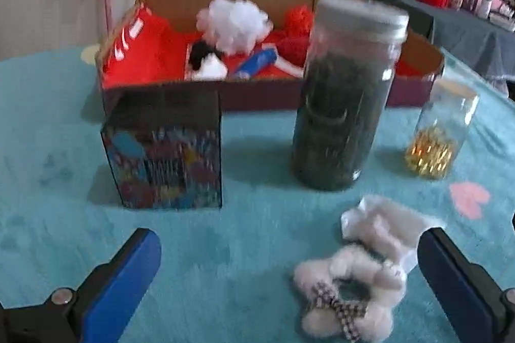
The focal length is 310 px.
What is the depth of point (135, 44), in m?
0.344
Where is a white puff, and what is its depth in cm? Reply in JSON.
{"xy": [234, 29], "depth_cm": 37.5}
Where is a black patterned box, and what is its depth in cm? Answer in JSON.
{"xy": [165, 147], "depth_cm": 16.2}
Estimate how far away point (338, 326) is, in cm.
12.9
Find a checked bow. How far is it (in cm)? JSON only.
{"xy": [347, 312], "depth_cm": 13.3}
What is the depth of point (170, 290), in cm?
14.5
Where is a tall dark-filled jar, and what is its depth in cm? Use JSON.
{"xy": [346, 93], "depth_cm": 17.9}
